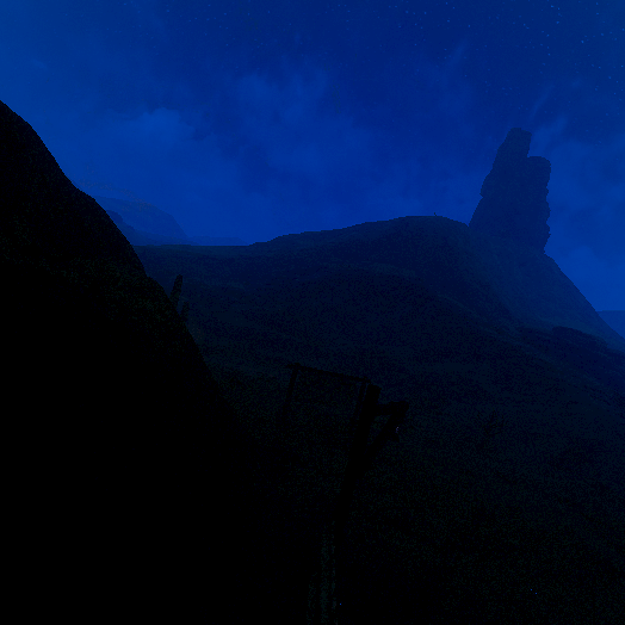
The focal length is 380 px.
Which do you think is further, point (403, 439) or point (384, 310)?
point (384, 310)

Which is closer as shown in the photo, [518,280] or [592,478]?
[592,478]

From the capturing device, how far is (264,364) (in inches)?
953

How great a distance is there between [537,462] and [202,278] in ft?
124

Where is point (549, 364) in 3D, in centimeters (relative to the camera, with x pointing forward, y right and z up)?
(3135, 1923, -421)

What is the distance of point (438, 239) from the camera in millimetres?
54947

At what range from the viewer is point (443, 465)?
44.9ft

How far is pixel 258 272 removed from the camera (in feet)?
160

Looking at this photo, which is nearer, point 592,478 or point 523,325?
point 592,478

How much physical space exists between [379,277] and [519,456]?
24.6 metres

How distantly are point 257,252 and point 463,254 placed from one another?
29.9 metres

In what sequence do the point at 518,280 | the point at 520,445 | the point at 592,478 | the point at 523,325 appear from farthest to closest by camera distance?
the point at 518,280
the point at 523,325
the point at 520,445
the point at 592,478

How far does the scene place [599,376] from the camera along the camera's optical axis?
125 ft

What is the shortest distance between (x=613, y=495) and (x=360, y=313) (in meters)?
24.1

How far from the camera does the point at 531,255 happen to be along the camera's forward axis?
80.5 meters

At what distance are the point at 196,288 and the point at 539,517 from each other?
34361mm

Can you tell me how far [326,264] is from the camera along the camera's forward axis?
4754 centimetres

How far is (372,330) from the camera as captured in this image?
3652cm

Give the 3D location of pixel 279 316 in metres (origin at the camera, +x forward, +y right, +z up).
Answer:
(33.86, -2.96, -0.35)

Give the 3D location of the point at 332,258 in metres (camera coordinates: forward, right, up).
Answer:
(50.19, 2.50, 7.14)

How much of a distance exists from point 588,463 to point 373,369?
1369 centimetres

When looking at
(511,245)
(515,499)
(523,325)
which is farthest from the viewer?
(511,245)

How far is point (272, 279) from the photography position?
143 feet
